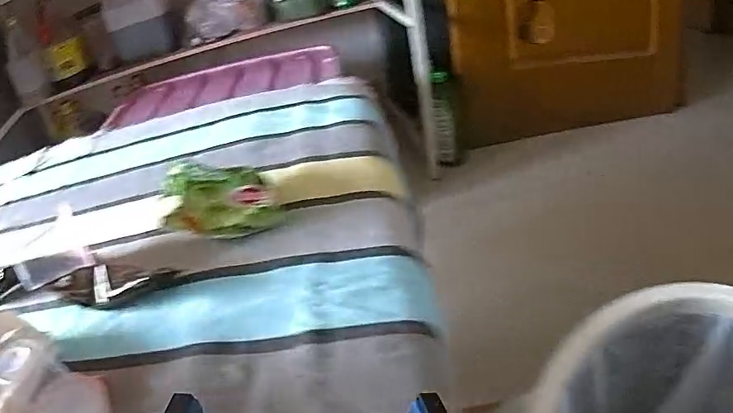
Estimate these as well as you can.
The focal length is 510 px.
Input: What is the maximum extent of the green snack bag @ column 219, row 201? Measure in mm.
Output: 59 mm, roughly.
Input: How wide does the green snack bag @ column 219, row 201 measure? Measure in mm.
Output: Just about 38 mm.
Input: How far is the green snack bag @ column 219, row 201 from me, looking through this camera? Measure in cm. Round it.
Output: Depth: 27 cm.
